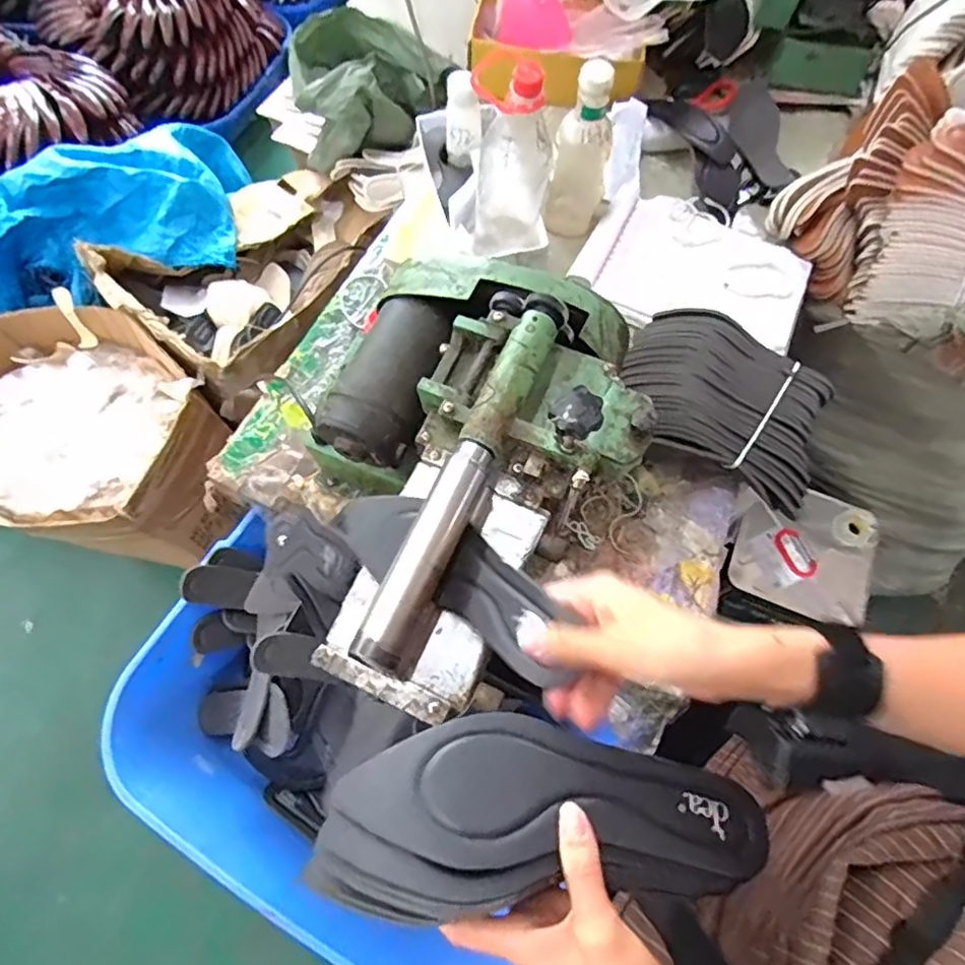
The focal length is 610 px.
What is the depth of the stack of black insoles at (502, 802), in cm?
33.5
